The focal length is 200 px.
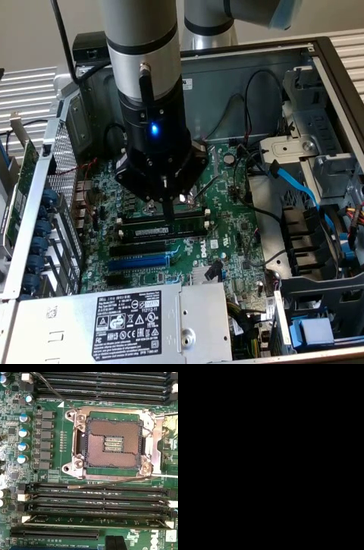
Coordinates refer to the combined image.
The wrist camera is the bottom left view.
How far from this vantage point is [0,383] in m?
0.211

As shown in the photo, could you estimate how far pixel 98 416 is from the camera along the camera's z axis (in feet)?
0.683

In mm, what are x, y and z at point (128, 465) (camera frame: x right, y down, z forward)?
(41, 5, 205)

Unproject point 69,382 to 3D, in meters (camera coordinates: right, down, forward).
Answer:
(-0.020, -0.081, 0.207)

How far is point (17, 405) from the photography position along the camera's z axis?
21.0 cm

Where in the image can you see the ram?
(96, 521)

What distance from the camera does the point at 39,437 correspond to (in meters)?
0.208

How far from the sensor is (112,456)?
0.206 metres

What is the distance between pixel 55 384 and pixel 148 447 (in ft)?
0.377

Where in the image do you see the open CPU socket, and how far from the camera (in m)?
(113,443), 0.207 m

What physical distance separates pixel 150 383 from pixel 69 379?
0.276 ft

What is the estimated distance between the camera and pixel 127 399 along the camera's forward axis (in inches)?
8.15

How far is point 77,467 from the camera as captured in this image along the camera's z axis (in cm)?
20.2

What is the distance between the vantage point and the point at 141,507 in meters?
0.202

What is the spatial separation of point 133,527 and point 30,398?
0.534 feet

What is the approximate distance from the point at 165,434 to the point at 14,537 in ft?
0.623
